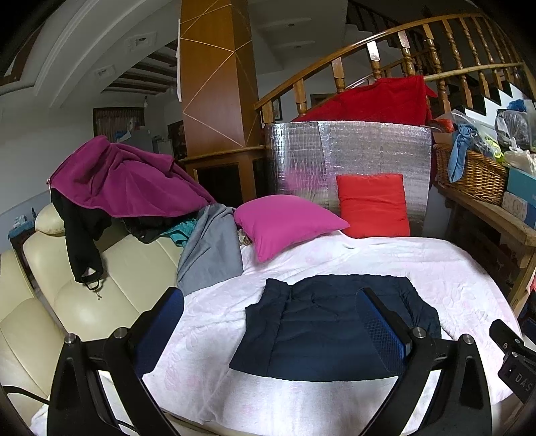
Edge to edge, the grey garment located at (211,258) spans 245 mm.
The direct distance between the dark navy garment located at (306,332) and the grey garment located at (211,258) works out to 509 mm.
